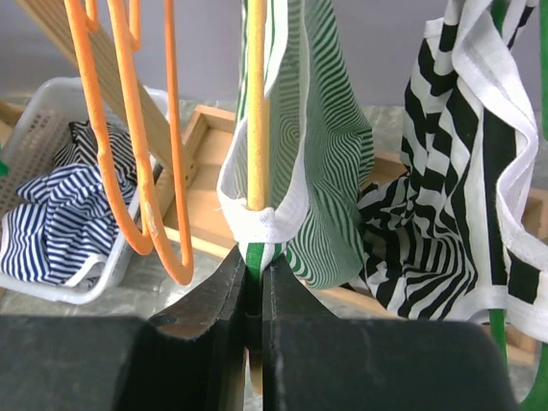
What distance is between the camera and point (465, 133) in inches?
10.77

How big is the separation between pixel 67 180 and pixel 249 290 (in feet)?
1.60

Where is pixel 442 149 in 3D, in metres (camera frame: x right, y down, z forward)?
(0.139, -0.046, 0.309)

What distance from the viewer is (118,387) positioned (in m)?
0.03

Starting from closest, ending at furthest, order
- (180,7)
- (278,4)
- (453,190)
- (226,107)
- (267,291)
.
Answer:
(267,291), (278,4), (453,190), (180,7), (226,107)

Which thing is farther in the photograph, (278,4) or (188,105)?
(188,105)

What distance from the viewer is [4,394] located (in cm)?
3.0

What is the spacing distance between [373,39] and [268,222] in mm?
513

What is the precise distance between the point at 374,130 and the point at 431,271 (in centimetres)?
32.0

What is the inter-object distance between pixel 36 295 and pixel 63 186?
153 millimetres

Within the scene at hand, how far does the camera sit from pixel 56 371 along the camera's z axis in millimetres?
31

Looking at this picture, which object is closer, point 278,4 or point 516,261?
point 278,4

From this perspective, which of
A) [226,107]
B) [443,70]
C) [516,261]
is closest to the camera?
[516,261]

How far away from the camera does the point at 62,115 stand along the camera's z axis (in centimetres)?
68.8

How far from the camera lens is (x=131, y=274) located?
24.07 inches

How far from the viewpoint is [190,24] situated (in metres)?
0.56

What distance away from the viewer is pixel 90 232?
541mm

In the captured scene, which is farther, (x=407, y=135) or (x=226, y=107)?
(x=226, y=107)

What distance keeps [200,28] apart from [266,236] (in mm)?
540

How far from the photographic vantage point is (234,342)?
75mm

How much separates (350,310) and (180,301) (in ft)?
1.64

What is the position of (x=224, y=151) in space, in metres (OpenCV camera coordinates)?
(-0.088, -0.095, 0.668)

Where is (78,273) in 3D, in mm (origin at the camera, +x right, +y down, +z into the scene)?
(-273, 95, 521)
